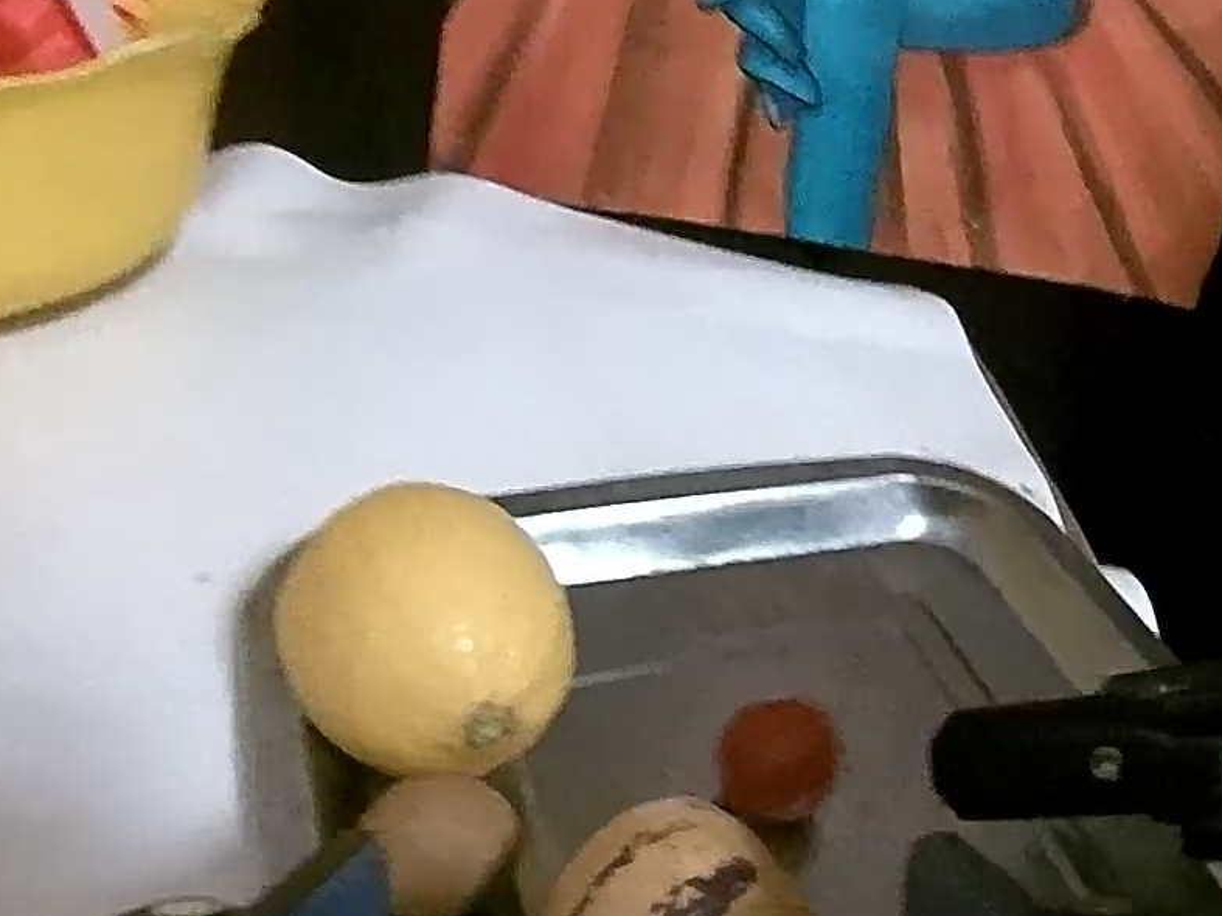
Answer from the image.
Q: Any idea how wide the big yellow lemon near (427,623) is in centimetres? Roughly is fine.
A: 5
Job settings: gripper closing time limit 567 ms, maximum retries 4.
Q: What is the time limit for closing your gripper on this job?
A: 567 ms
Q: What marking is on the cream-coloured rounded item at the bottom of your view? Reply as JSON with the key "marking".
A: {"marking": "dark purplish-brown streaks"}
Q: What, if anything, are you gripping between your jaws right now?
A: Nothing
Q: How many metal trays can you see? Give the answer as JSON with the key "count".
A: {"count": 1}
